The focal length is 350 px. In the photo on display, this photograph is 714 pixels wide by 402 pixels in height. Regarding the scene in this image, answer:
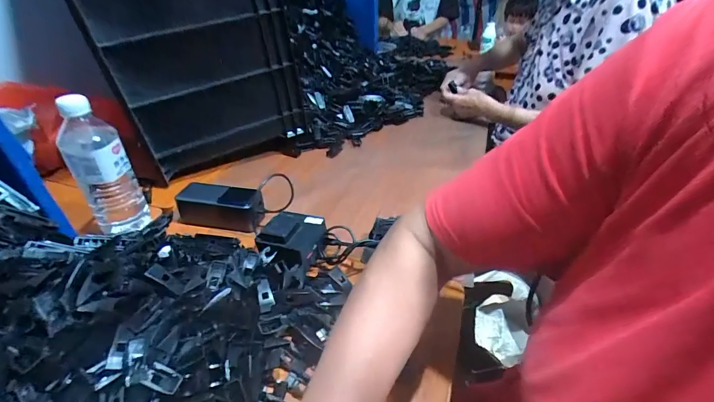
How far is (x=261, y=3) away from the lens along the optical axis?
60.6 centimetres

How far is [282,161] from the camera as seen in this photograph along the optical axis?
0.761 m

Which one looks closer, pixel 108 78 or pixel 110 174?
pixel 110 174

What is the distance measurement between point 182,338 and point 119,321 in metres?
0.059

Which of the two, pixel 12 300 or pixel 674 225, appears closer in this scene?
pixel 674 225

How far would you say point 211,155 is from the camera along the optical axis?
70.8 centimetres

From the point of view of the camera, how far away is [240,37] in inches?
27.81

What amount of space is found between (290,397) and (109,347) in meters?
0.173

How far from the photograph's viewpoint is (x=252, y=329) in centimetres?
37.9

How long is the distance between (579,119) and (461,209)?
10.5 centimetres

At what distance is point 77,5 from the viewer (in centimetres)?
50.2

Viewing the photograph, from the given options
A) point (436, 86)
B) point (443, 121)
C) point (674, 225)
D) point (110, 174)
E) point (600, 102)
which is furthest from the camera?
point (436, 86)

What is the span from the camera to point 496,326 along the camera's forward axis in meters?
0.549

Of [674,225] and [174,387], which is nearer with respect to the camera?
[674,225]

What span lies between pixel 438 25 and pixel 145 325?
252.2 centimetres

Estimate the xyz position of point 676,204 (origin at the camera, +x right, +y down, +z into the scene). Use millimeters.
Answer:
(158, 2, 174)

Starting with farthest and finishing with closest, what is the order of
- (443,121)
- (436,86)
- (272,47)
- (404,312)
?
(436,86), (443,121), (272,47), (404,312)

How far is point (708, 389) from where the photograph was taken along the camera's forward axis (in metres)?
0.161

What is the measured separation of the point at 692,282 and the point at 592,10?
2.572ft

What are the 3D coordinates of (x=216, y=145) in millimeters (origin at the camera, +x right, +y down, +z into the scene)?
(-280, -111, 703)

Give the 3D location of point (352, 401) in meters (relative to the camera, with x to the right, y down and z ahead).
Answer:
(-0.003, 0.144, 0.253)

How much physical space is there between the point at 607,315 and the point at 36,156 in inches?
35.59

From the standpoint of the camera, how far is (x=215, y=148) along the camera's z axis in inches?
27.79
